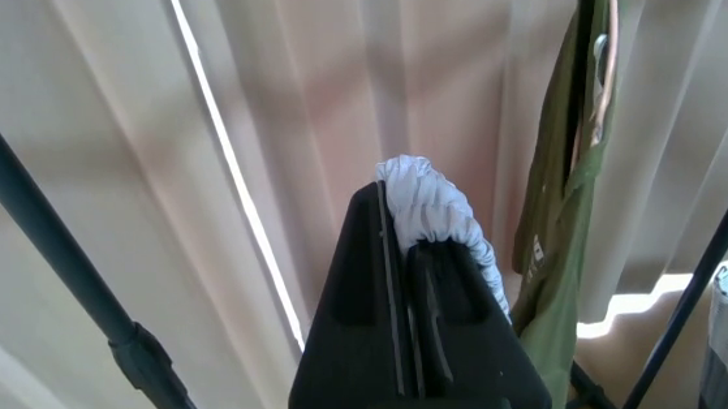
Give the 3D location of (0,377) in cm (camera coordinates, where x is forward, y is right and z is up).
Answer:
(63.3, -55.7, -26.5)

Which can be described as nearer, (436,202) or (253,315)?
(436,202)

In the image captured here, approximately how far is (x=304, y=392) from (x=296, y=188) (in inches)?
21.13

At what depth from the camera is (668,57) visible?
69.3cm

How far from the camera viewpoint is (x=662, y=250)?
1058 millimetres

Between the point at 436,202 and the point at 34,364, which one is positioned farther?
the point at 34,364

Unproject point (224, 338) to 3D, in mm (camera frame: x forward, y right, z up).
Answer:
(792, -263, -251)

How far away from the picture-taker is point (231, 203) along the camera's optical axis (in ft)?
1.843

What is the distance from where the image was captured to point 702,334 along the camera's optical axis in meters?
1.047

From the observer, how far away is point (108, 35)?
43.7 centimetres

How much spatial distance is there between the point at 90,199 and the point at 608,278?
1.073 meters

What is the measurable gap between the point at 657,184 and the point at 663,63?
0.972 ft

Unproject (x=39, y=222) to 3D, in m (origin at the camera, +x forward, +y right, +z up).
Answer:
(0.228, -0.177, -0.010)

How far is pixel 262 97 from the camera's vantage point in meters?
0.500

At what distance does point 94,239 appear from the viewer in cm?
53.2

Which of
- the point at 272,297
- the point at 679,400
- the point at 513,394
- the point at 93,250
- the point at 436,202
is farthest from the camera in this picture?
the point at 679,400

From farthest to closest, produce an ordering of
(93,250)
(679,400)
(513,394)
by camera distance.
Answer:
(679,400)
(93,250)
(513,394)

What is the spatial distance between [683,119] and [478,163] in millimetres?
432

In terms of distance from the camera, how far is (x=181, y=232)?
2.054 ft

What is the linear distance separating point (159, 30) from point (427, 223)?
42.2cm

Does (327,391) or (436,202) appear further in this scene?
(436,202)

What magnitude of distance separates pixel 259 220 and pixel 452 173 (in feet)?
1.039

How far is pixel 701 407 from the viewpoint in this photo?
852mm
